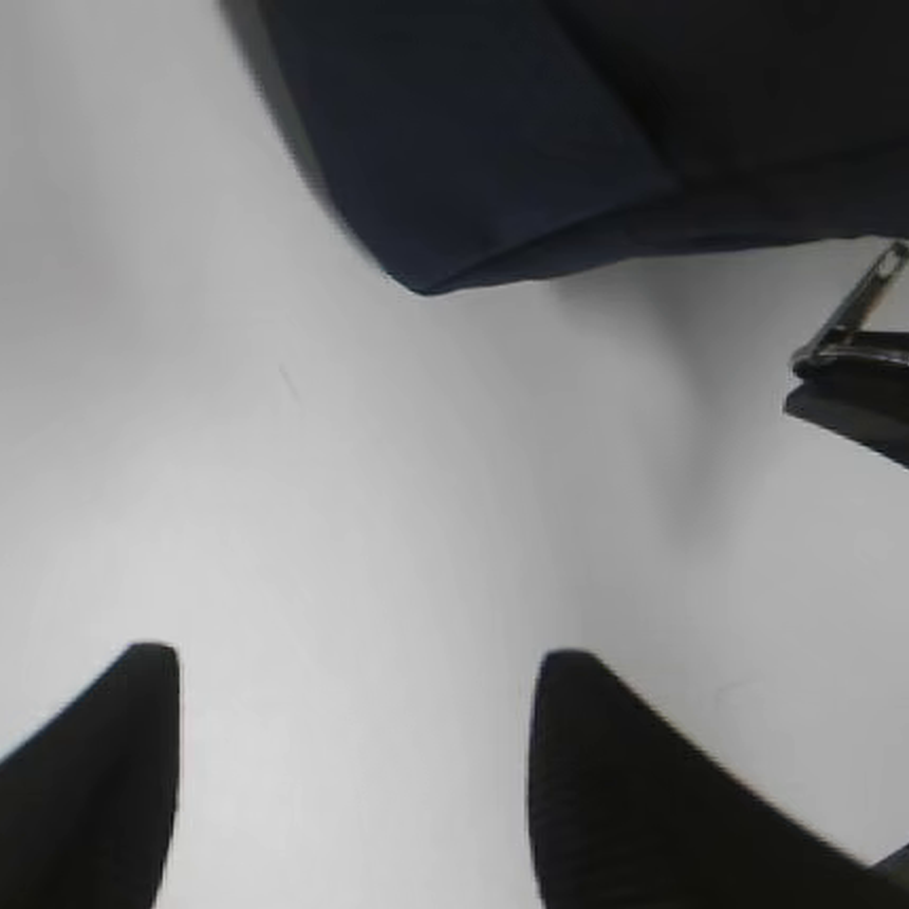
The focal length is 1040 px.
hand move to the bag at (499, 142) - 0.027 meters right; 0.060 meters up; 0.111 meters forward.
